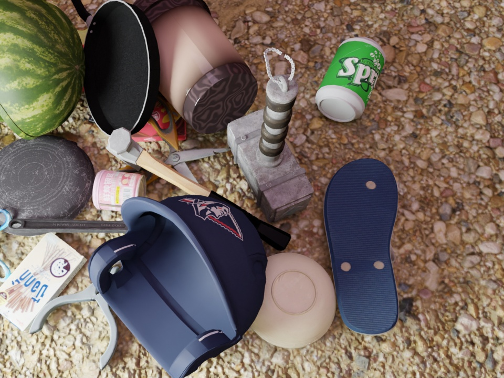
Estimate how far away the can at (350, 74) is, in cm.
86.4
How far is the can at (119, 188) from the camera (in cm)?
80.8
